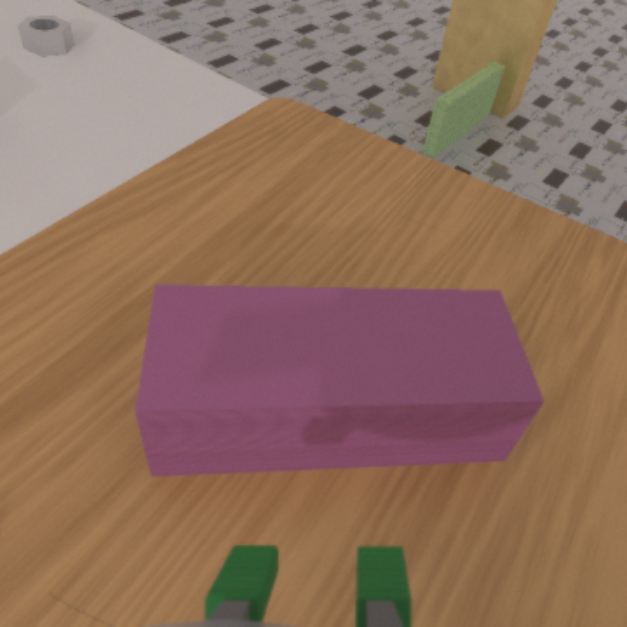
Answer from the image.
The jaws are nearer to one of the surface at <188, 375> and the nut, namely the surface at <188, 375>.
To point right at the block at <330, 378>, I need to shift 0.0in to the right and 1.4in up.
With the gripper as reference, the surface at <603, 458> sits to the right.
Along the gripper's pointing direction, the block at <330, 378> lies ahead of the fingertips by 1.7in.
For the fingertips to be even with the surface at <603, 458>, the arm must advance 3.3in.
